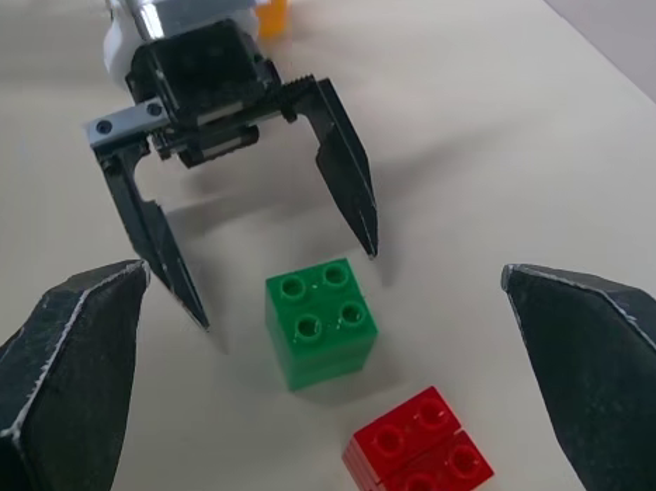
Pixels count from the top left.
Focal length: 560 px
Along the camera's viewing axis, the spot at pixel [433, 455] is 17.1 centimeters out.
Given the spot at pixel [572, 371] and the spot at pixel [606, 42], the farther one from the lens is the spot at pixel [606, 42].
Comparing the spot at pixel [318, 417] with the spot at pixel [378, 431], the nearer to the camera is the spot at pixel [378, 431].
The camera is separated from the spot at pixel [191, 164] by 21.6 centimeters.
The depth of the spot at pixel [316, 460] is 19.8 centimeters.
The real-world distance between the spot at pixel [316, 460] and the spot at pixel [378, 431] is approximately 3.7 centimeters.
